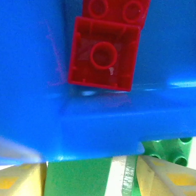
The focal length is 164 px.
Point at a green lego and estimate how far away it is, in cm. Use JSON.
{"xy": [77, 181], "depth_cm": 7.6}
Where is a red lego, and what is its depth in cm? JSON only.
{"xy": [102, 55], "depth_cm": 8.4}
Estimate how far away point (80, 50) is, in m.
0.08
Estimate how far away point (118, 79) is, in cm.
8.7
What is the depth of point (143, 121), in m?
0.05
